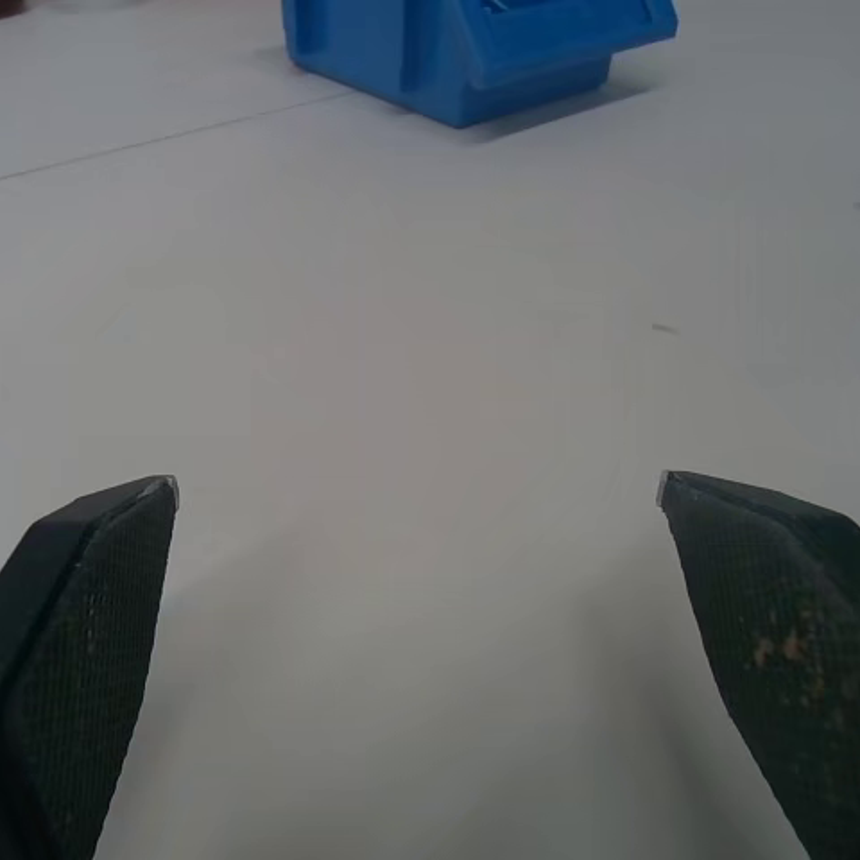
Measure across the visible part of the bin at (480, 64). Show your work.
Physical size ≈ 16.2 cm
Opposite edges: (294, 64), (610, 64)
Apparent size = 610 - 294 = 316 px
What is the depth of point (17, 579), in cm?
6.9
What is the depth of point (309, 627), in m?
0.123
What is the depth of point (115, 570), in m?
0.078
